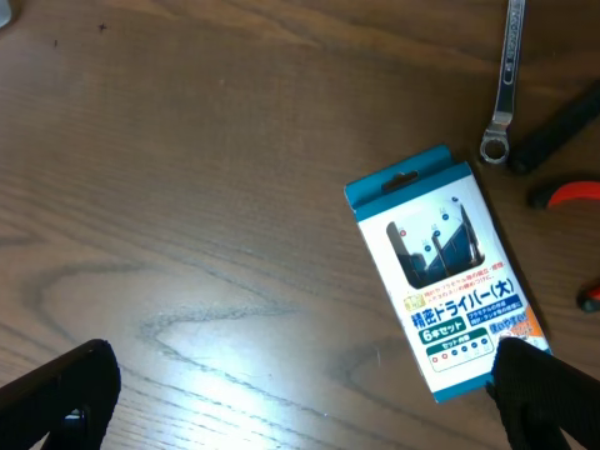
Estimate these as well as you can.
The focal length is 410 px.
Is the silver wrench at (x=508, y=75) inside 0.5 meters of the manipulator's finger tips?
Yes
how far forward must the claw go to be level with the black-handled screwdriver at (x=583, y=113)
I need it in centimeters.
Close to 18.9 centimeters.
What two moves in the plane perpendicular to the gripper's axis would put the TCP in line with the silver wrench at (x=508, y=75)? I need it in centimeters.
To line the gripper up with the silver wrench at (x=508, y=75) in its own frame, it should move 13.5 centimeters to the right and 5.0 centimeters up.
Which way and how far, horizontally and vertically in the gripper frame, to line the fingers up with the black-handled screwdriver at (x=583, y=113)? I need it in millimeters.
Go 179 millimeters to the right and 29 millimeters up.
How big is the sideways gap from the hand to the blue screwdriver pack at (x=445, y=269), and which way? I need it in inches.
It comes to 3.5 inches to the right.
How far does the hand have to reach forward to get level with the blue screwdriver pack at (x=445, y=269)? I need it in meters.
Looks like 0.144 meters.
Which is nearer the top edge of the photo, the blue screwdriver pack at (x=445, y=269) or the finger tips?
The blue screwdriver pack at (x=445, y=269) is nearer the top of the photo than the finger tips.
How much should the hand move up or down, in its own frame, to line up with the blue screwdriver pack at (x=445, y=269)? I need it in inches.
The TCP, moving up or down in the tool frame to center on the blue screwdriver pack at (x=445, y=269), needs to go 2.3 inches down.
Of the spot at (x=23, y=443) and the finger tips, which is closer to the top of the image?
The finger tips are closer to the top edge than the spot at (x=23, y=443).
